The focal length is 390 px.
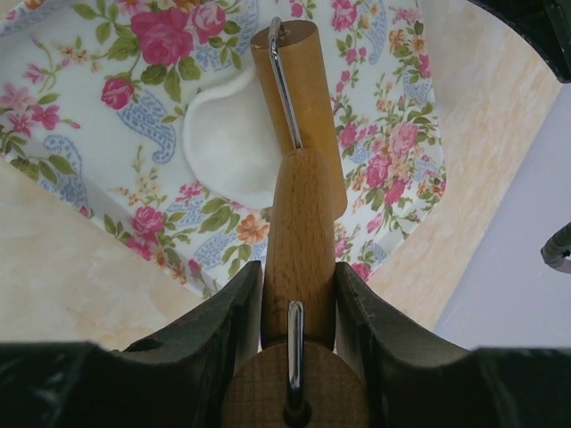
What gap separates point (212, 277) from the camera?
0.25m

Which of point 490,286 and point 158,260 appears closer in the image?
point 158,260

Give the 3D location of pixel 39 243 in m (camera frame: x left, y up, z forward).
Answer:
(0.111, -0.014, 0.179)

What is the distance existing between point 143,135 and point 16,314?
104mm

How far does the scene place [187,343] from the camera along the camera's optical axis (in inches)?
2.94

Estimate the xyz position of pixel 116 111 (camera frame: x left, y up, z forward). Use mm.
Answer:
(72, 44, 169)

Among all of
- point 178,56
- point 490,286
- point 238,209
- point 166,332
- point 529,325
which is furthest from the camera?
point 490,286

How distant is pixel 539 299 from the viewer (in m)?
0.49

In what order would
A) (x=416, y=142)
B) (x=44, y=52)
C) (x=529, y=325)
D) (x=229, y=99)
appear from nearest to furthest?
(x=44, y=52)
(x=229, y=99)
(x=416, y=142)
(x=529, y=325)

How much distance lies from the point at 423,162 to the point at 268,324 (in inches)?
10.64

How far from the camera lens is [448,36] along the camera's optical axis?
0.925 feet

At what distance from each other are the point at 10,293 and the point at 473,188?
43.8cm

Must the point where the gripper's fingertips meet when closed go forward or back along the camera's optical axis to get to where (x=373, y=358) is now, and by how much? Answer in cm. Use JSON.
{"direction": "back", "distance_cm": 8.6}

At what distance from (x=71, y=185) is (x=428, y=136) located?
0.26 m

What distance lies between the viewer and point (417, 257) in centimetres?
43.3

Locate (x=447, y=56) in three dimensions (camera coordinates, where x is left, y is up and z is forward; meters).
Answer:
(-0.127, 0.123, 0.294)

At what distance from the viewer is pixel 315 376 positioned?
8.6cm

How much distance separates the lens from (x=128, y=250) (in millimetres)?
207

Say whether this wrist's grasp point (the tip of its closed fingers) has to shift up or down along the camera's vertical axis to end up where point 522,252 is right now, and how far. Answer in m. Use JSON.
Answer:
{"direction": "down", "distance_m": 0.031}

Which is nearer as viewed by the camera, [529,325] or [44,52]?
[44,52]

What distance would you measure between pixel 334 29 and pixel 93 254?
0.17 metres

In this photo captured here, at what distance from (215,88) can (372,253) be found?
22.2 cm

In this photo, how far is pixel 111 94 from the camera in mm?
165

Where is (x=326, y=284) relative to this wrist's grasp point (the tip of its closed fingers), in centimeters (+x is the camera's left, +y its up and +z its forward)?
(-0.9, -0.2, -2.3)

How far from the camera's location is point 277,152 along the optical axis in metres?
0.23

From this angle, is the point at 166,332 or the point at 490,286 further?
the point at 490,286

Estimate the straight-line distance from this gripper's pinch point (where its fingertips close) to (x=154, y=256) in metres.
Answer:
0.09
